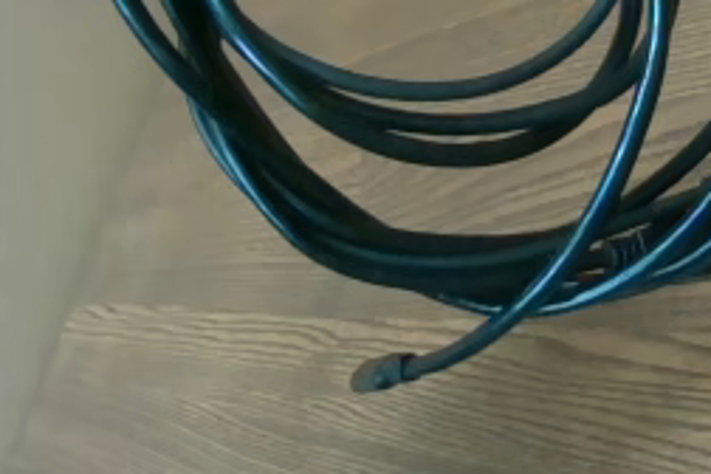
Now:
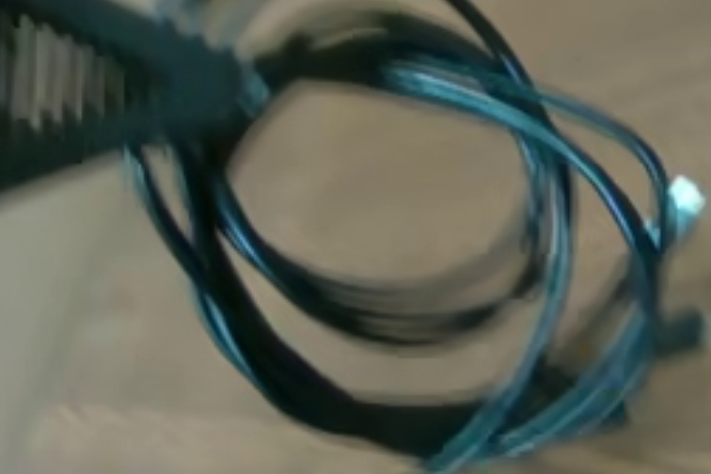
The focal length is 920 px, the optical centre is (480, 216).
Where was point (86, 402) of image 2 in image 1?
[115, 297]
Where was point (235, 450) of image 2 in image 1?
[263, 340]
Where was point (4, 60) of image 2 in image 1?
moved
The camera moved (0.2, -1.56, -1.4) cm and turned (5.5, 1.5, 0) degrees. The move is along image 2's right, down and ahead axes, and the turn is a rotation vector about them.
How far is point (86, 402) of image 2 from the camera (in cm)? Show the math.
Match in image 1: (115, 297)
Lens distortion: small
Without the rotation = (115, 297) rotated by (-5.5, -1.5, 0) degrees = (82, 388)
Parallax in y = 388 − 402 = -14 px
Pixels from centre = 388 − 216 = 172 px
Depth = (focal length × move down − pixels from centre × move ahead) ÷ parallax = (920 × (-1.56) − 172 × (-1.4)) ÷ (-14) = (-1435.2 − (-240.8)) ÷ (-14) = -1194.4 ÷ (-14) = 85.3 cm
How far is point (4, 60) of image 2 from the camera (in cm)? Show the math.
Match in image 1: it moved, so can't triangulate
Depth by eye ≈ 20.3 cm
